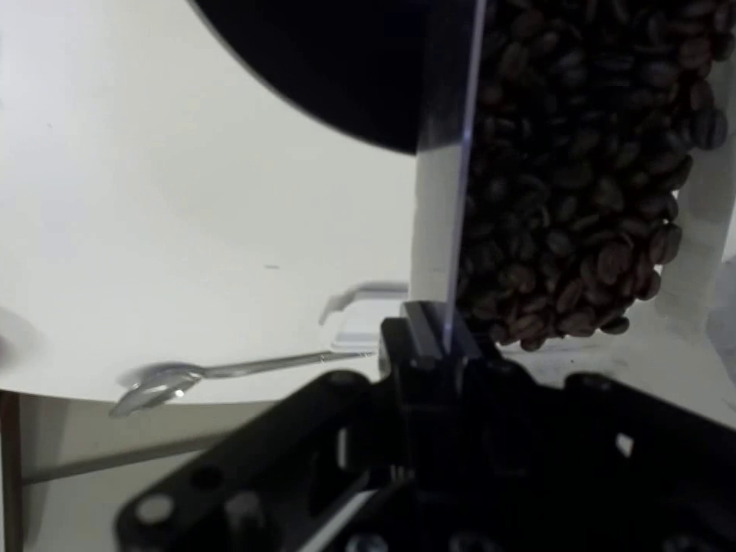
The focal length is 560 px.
Which of these is closer to the viewer: the surface at (232,425) or the surface at (386,188)? surface at (386,188)
Estimate how far from the lens the surface at (142,361) is. (in metres) 0.563
Estimate the distance between the camera and the surface at (103,179). (in metres) 0.334
In this image, which is closer: the surface at (389,365) or the surface at (38,40)? surface at (389,365)
In this picture, how far from the camera is the surface at (37,405)? (in metres) 1.485
